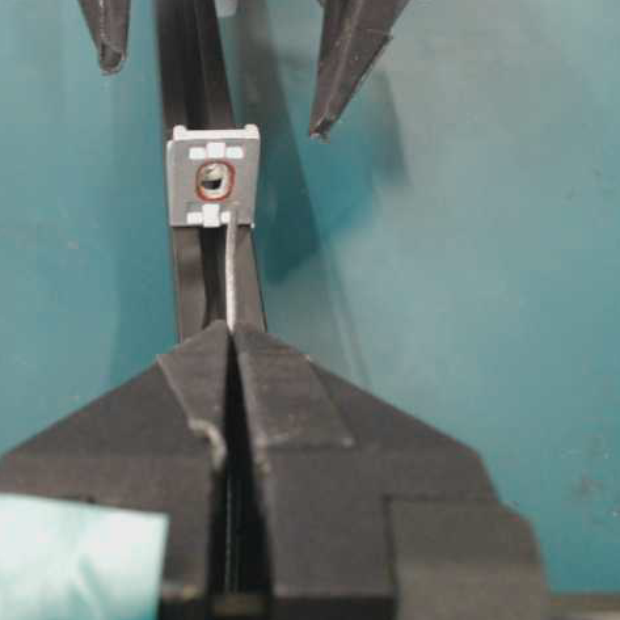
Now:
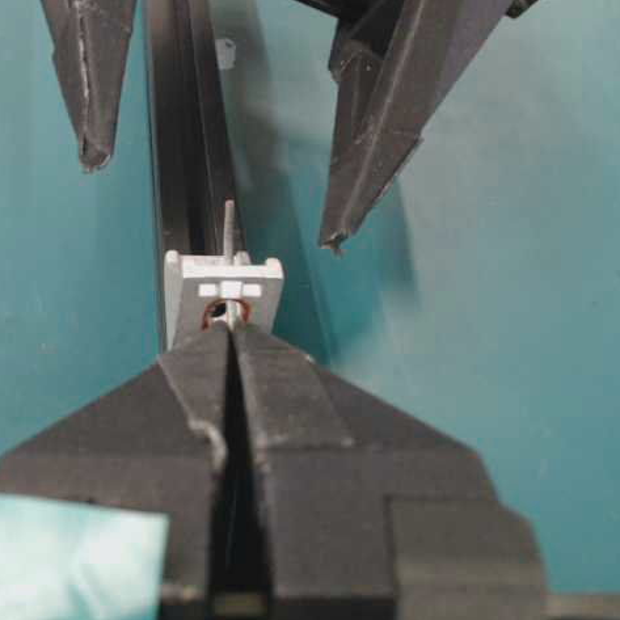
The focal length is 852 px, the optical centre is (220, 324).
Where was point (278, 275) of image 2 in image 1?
[255, 136]
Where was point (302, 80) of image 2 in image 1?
[296, 9]
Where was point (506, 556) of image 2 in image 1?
on the gripper
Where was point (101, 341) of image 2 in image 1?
[120, 236]
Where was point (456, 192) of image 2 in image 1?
[443, 95]
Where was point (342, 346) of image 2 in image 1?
[337, 230]
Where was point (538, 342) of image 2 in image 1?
[518, 218]
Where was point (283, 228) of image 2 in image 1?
[281, 136]
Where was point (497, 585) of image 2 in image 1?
on the gripper
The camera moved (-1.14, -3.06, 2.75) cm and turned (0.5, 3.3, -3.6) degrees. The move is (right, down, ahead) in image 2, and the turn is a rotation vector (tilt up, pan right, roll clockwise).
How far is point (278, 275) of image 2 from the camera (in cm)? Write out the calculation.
Match in image 1: (255, 136)
Lens distortion: small
Without the rotation = (255, 136) rotated by (-0.5, -3.3, 3.6) degrees = (217, 145)
Parallax in y = 145 - 275 = -130 px
Pixels from centre = 145 - 324 = -179 px
Depth = (focal length * move down - pixels from centre * move ahead) / parallax = (852 * (-3.06) - (-179) * 2.75) / (-130) = (-2607.12 - (-492.25)) / (-130) = -2114.87 / (-130) = 16.3 cm
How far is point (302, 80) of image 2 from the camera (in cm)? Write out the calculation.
Match in image 1: (296, 9)
Lens distortion: small
Without the rotation = (296, 9) rotated by (-0.5, -3.3, 3.6) degrees = (266, 23)
Parallax in y = 23 - 80 = -57 px
Pixels from centre = 23 - 324 = -301 px
Depth = (focal length * move down - pixels from centre * move ahead) / parallax = (852 * (-3.06) - (-301) * 2.75) / (-57) = (-2607.12 - (-827.75)) / (-57) = -1779.37 / (-57) = 31.2 cm
